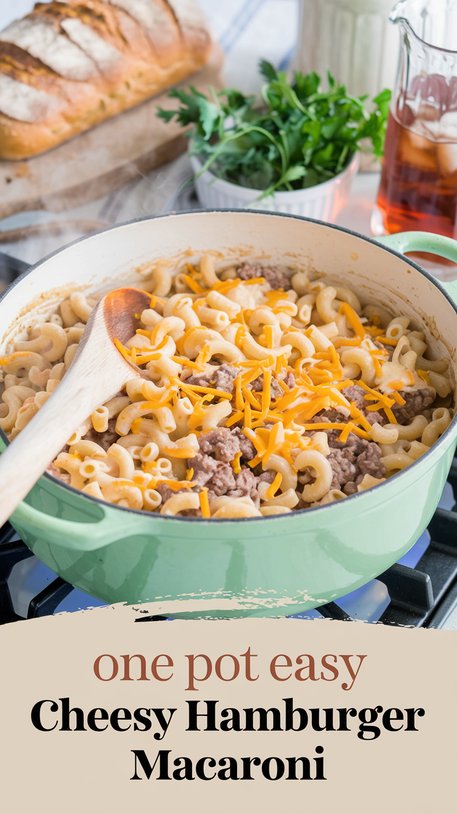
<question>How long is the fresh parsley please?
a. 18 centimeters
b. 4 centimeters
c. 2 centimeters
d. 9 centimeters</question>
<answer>a</answer>
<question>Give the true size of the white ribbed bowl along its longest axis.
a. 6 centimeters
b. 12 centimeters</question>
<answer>b</answer>
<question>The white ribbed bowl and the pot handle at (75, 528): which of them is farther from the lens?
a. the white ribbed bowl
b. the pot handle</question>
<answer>a</answer>
